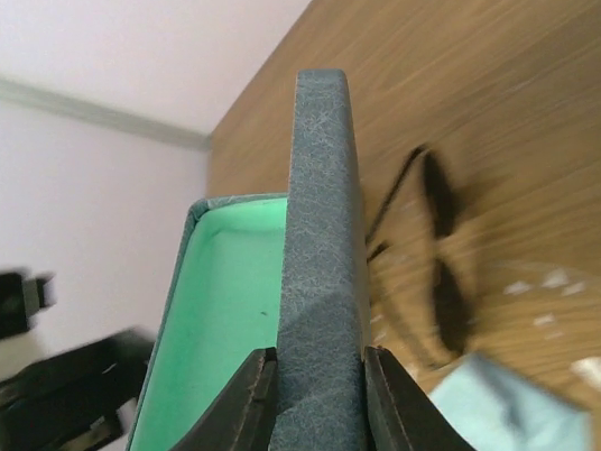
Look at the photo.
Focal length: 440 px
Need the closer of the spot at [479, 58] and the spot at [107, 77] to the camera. spot at [479, 58]
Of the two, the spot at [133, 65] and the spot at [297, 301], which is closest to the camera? spot at [297, 301]
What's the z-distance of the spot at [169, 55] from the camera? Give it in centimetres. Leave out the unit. 71.6
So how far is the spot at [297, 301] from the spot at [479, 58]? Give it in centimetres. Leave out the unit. 29.5
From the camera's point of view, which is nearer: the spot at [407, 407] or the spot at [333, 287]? spot at [407, 407]
